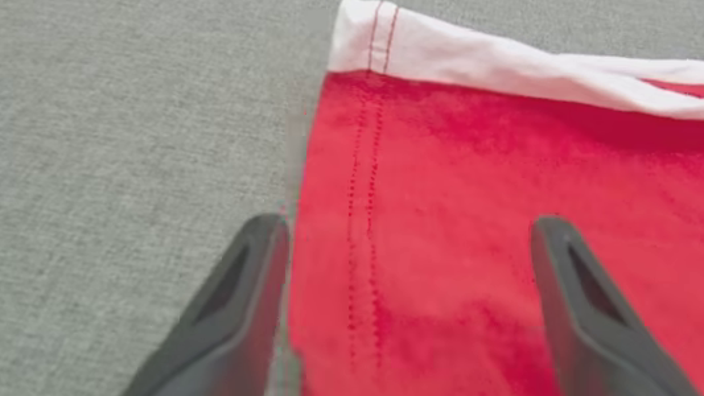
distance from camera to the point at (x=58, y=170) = 181 millimetres
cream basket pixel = can't see any cream basket
